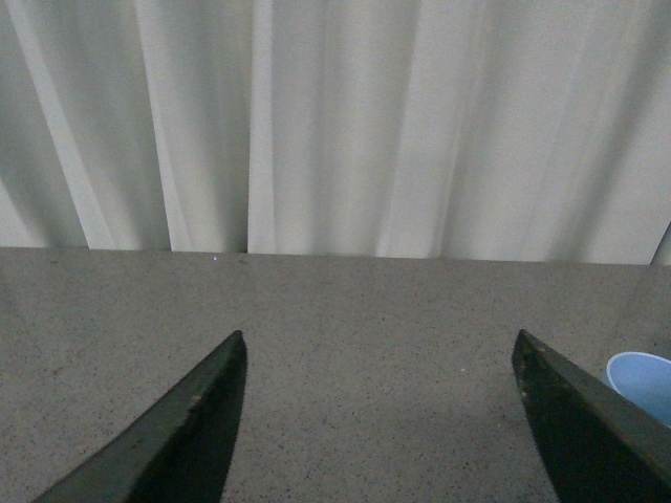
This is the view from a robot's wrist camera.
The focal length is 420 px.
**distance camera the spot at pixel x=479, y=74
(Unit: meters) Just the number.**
0.530

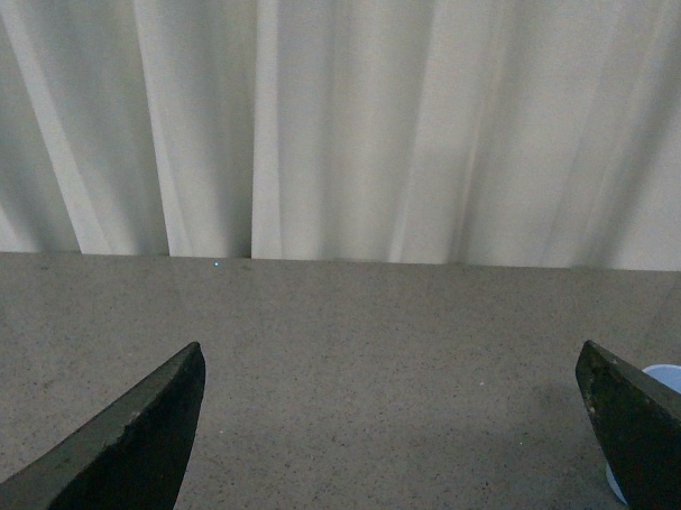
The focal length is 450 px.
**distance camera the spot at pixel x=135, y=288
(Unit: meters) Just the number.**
0.606

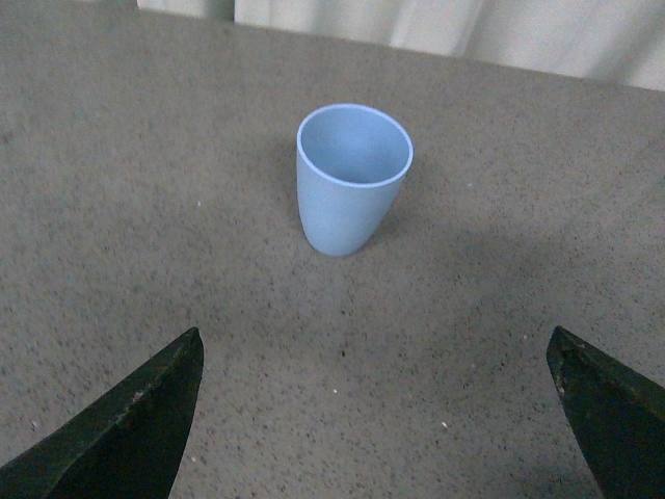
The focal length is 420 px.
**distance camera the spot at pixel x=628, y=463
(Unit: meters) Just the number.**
0.077

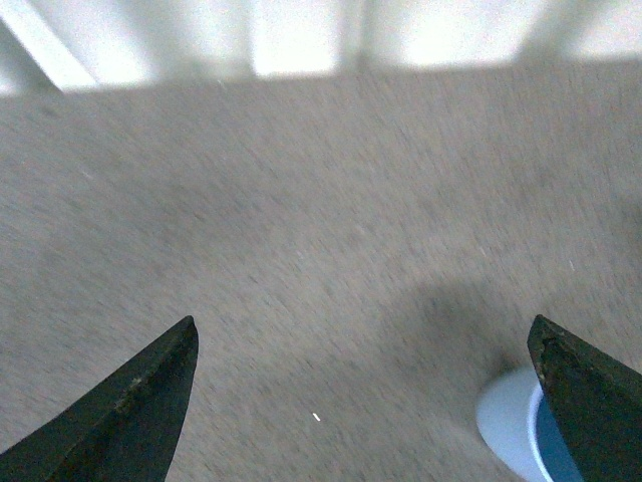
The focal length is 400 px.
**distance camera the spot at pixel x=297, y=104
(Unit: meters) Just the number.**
0.415

